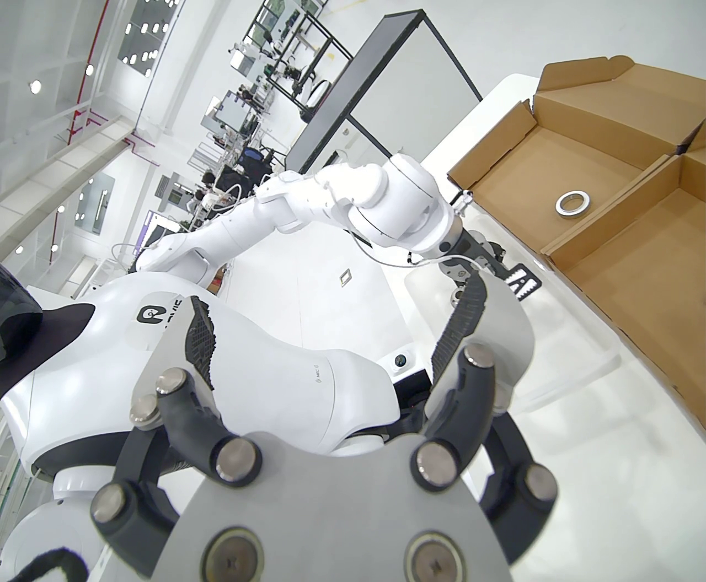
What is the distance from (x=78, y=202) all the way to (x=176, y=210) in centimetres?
194.7

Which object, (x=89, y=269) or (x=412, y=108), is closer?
(x=412, y=108)

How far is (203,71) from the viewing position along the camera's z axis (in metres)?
4.156

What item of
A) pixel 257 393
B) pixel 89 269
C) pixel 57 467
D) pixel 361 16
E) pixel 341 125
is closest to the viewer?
pixel 57 467

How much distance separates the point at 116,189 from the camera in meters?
5.001

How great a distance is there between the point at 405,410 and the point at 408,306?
0.518 metres

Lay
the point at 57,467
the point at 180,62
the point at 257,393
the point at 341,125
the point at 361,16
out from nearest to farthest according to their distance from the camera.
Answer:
the point at 57,467, the point at 257,393, the point at 341,125, the point at 361,16, the point at 180,62

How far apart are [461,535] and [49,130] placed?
6656mm

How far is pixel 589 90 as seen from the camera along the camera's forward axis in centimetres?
47.5

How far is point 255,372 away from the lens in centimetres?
43.9

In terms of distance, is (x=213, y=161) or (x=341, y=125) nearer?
(x=341, y=125)

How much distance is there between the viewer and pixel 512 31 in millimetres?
1666

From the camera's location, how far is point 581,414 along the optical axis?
329mm

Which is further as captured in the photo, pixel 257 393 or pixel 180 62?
pixel 180 62

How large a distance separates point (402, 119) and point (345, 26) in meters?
3.712

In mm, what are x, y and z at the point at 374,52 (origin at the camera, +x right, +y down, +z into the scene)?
(123, -747, 837)

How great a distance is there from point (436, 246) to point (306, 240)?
2.914m

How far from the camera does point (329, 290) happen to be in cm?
236.8

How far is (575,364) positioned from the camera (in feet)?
1.167

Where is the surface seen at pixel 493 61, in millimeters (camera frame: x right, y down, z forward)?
(1105, -1527, 1721)

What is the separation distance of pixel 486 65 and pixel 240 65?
3.849 metres

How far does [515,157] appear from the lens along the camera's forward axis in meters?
0.564

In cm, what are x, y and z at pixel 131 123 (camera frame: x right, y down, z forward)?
(-385.1, -292.0, 480.0)
